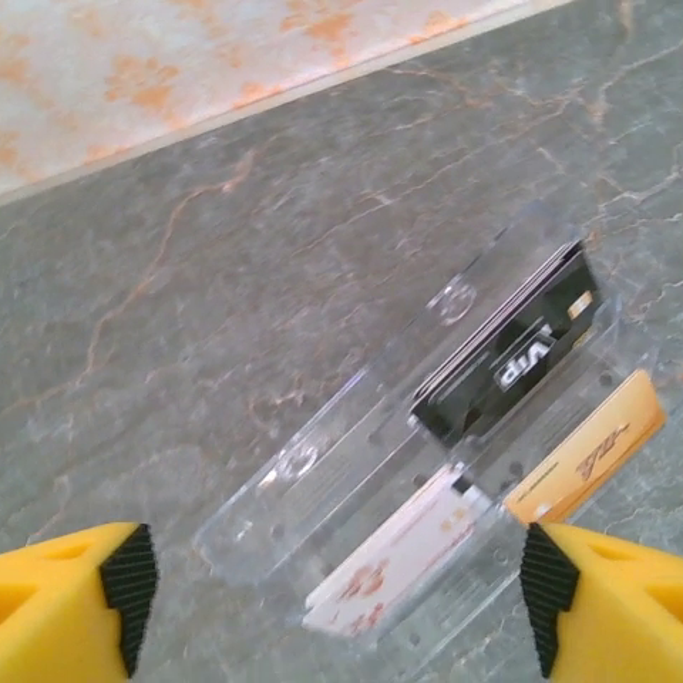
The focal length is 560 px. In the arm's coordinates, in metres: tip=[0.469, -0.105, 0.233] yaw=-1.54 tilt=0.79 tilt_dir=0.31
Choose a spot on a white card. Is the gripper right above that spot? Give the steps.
White card: at (394, 555)
Going straight down, the gripper lands at: (441, 528)
Error right in the picture ≈ -0.020 m
Error up in the picture ≈ -0.010 m
Picture right, in the arm's axes = (cos(yaw), sin(yaw)) = (cos(-1.54), sin(-1.54)) = (0.031, -1.000)
Picture up, in the arm's axes = (-sin(yaw), cos(yaw)) = (1.000, 0.031)
Move = error right × picture right + error up × picture up = -0.020 × (0.031, -1.000) + (-0.010) × (1.000, 0.031) = (-0.011, 0.020) m
New position = tip + move = (0.469, -0.105) + (-0.011, 0.020) = (0.458, -0.085) m
Distance to move = √((-0.011)² + 0.020²) = 0.023 m
Lined up (within 0.02 m)? 0.023 ≥ 0.02, so no
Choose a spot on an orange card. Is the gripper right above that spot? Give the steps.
Orange card: at (585, 448)
Going straight down, the gripper lands at: (441, 528)
Error right in the picture ≈ 0.065 m
Error up in the picture ≈ 0.034 m
Picture right, in the arm's axes = (cos(yaw), sin(yaw)) = (cos(-1.54), sin(-1.54)) = (0.031, -1.000)
Picture up, in the arm's axes = (-sin(yaw), cos(yaw)) = (1.000, 0.031)
Move = error right × picture right + error up × picture up = 0.065 × (0.031, -1.000) + 0.034 × (1.000, 0.031) = (0.036, -0.064) m
New position = tip + move = (0.469, -0.105) + (0.036, -0.064) = (0.505, -0.169) m
Distance to move = √(0.036² + (-0.064)²) = 0.073 m
Lined up (within 0.02 m)? 0.073 ≥ 0.02, so no
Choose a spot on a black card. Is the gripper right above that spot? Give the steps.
Black card: at (508, 363)
Going straight down, the gripper lands at: (441, 528)
Error right in the picture ≈ 0.034 m
Error up in the picture ≈ 0.066 m
Picture right, in the arm's axes = (cos(yaw), sin(yaw)) = (cos(-1.54), sin(-1.54)) = (0.031, -1.000)
Picture up, in the arm's axes = (-sin(yaw), cos(yaw)) = (1.000, 0.031)
Move = error right × picture right + error up × picture up = 0.034 × (0.031, -1.000) + 0.066 × (1.000, 0.031) = (0.067, -0.032) m
New position = tip + move = (0.469, -0.105) + (0.067, -0.032) = (0.536, -0.137) m
Distance to move = √(0.067² + (-0.032)²) = 0.074 m
Lined up (within 0.02 m)? 0.074 ≥ 0.02, so no
